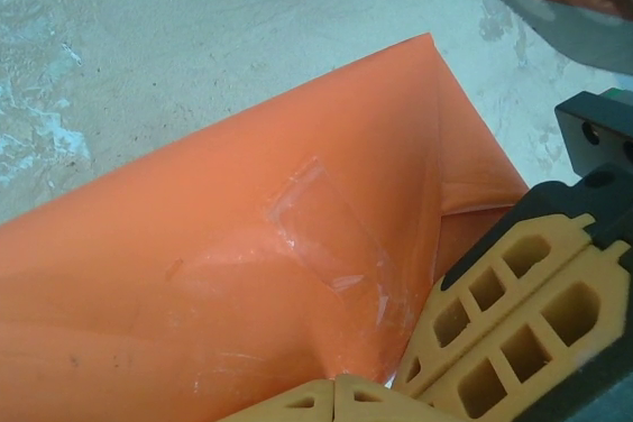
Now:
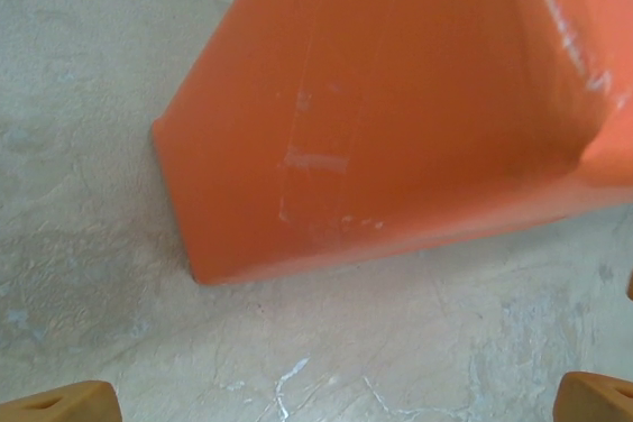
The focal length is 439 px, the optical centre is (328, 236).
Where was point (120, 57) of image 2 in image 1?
out of view
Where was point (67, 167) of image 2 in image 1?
out of view
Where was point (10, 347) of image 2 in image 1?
out of view
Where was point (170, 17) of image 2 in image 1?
out of view
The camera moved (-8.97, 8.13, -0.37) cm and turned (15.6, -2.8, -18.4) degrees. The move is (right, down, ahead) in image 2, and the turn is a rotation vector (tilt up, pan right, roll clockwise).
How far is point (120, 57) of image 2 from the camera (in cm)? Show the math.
Same point in image 1: out of view, so can't triangulate
Estimated depth ≈ 17.2 cm
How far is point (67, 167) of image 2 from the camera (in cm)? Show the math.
Same point in image 1: out of view, so can't triangulate
Estimated depth ≈ 15.6 cm
